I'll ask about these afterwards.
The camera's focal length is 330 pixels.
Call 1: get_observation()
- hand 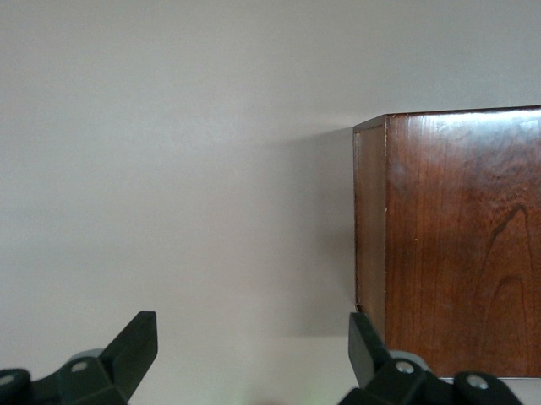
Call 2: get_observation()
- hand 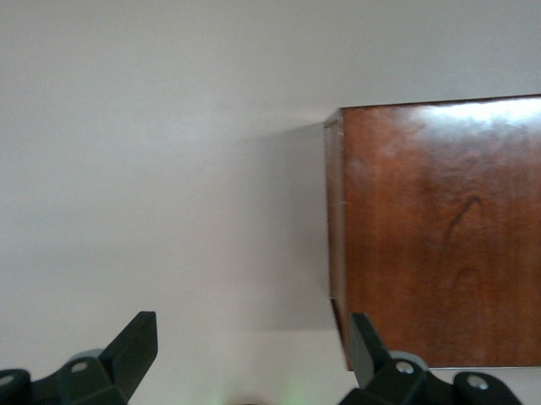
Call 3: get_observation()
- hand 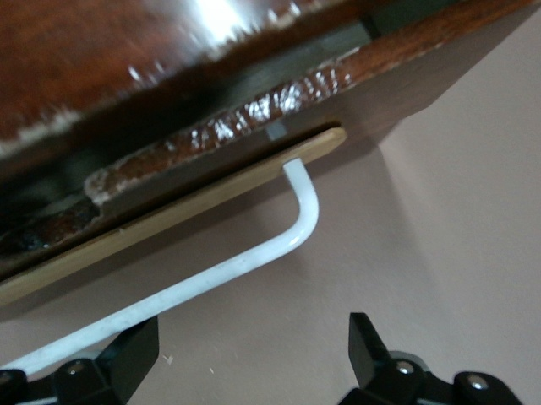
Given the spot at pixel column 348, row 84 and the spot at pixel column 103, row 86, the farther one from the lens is the spot at pixel column 348, row 84.
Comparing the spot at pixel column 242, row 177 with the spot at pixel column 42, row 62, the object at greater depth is the spot at pixel column 242, row 177.
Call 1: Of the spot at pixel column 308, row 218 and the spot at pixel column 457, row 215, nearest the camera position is the spot at pixel column 457, row 215.
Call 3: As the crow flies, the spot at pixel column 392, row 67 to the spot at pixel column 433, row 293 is 22 cm.
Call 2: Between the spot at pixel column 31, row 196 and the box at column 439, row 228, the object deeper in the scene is the spot at pixel column 31, row 196.
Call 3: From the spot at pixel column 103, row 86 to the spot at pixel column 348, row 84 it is 7 cm.
